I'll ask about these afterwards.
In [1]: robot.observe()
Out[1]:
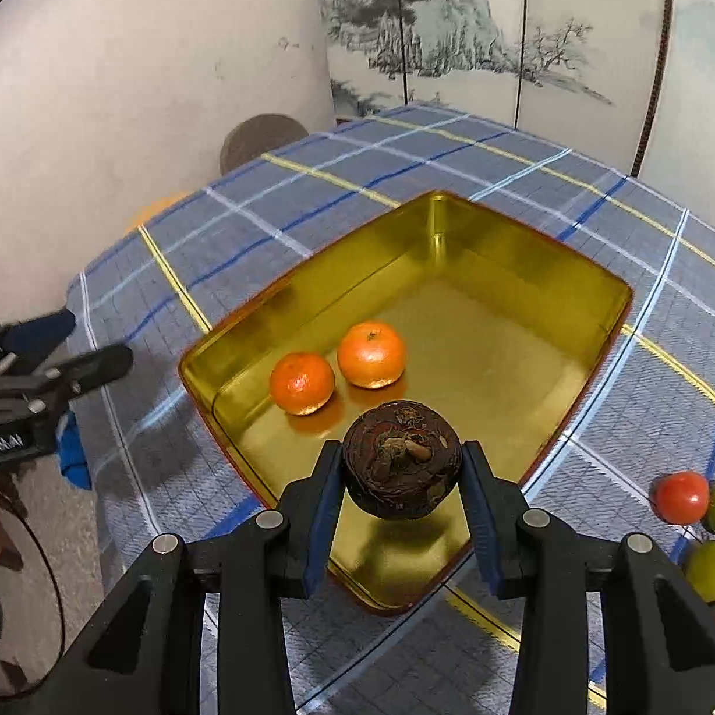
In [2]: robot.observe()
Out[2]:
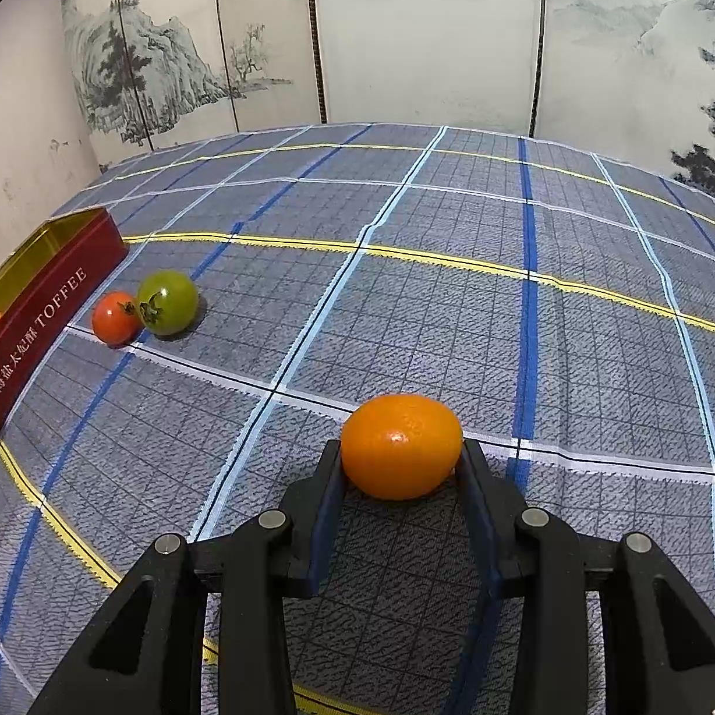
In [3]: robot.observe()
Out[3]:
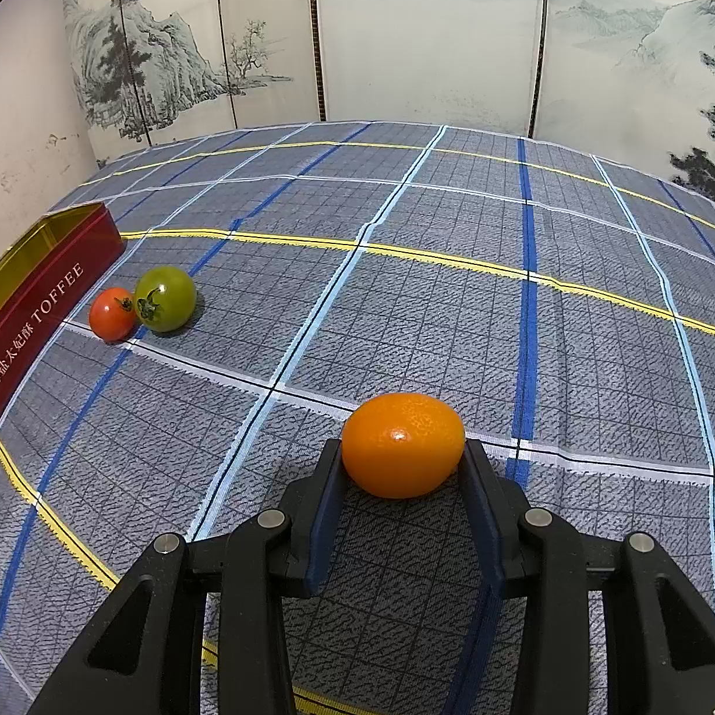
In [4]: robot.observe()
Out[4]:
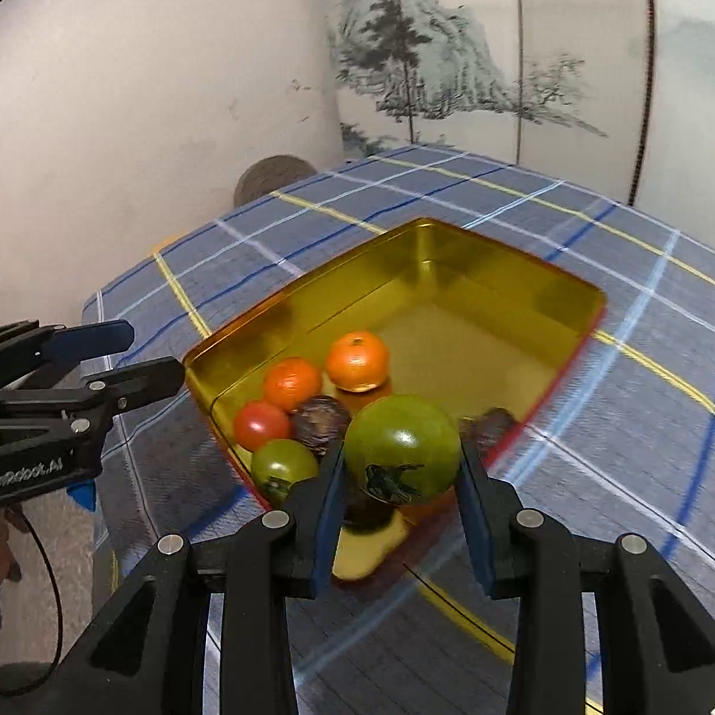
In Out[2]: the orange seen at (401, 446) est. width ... 0.04 metres
